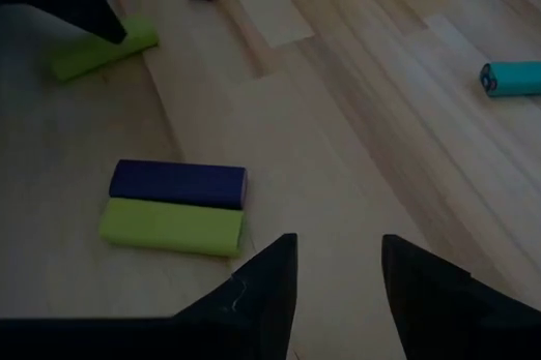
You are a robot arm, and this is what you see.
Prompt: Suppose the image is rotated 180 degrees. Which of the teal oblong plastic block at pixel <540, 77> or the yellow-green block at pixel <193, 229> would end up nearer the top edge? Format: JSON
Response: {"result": "the yellow-green block"}

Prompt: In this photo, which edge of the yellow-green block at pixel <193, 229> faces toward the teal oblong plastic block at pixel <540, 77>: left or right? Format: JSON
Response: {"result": "right"}

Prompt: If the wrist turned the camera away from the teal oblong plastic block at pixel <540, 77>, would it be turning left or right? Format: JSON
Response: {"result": "left"}

